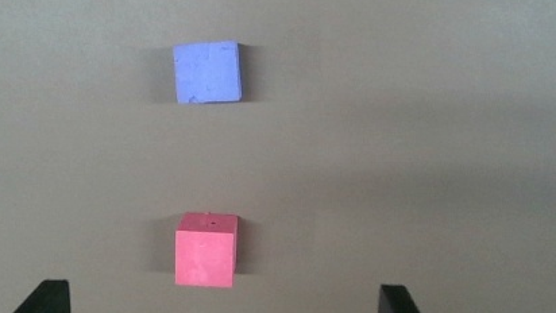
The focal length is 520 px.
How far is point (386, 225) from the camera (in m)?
0.591
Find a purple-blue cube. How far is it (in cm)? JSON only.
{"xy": [209, 73], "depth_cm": 51.5}
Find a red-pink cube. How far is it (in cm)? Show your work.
Position in the image: (207, 251)
Edges: (203, 287), (208, 214)
Apparent size = sqrt((208 - 203)**2 + (287 - 214)**2) = 73 px
Real size ~ 7.7 cm
Distance from the camera = focal length * real size / apparent size = 520 * 7.7 / 73 = 54.8 cm
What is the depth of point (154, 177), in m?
0.589
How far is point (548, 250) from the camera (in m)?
0.590
